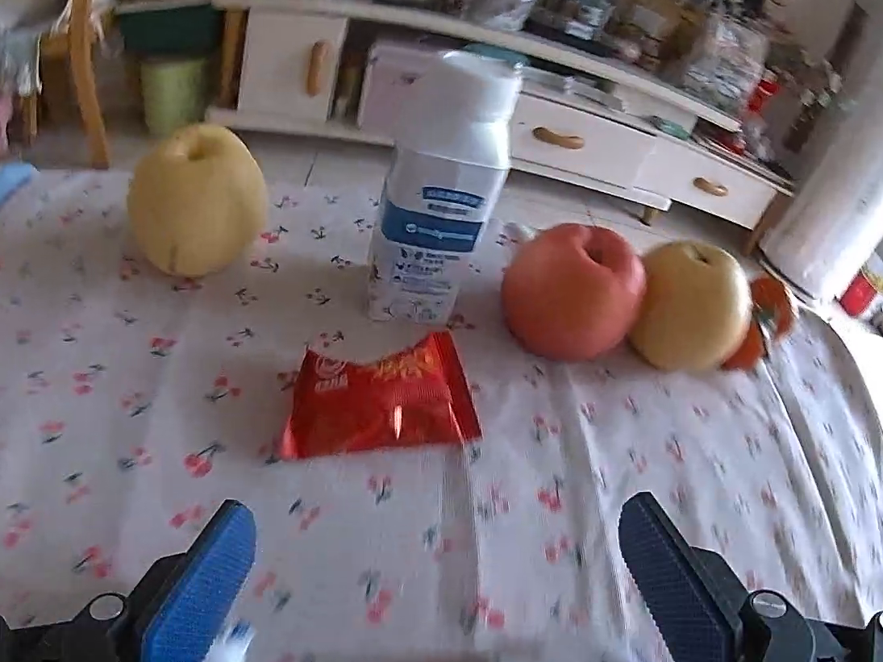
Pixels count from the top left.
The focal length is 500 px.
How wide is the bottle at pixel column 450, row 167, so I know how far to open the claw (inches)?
1.9 in.

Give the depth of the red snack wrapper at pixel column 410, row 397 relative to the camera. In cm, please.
20.1 cm.

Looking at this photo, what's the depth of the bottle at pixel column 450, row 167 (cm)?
19.2 cm.

